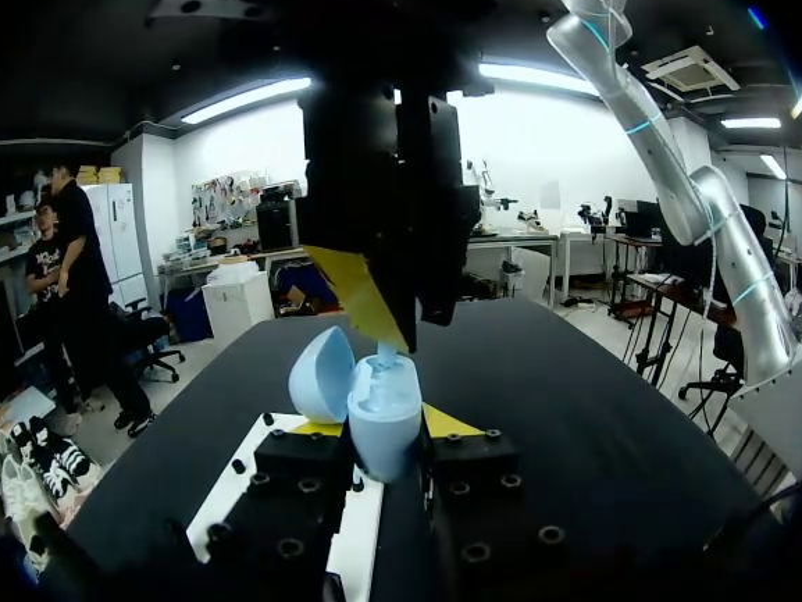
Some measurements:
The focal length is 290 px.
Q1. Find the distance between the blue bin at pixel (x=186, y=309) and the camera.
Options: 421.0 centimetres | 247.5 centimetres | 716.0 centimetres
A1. 247.5 centimetres

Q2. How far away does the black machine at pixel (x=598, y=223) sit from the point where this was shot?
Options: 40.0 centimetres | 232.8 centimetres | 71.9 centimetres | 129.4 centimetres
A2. 232.8 centimetres

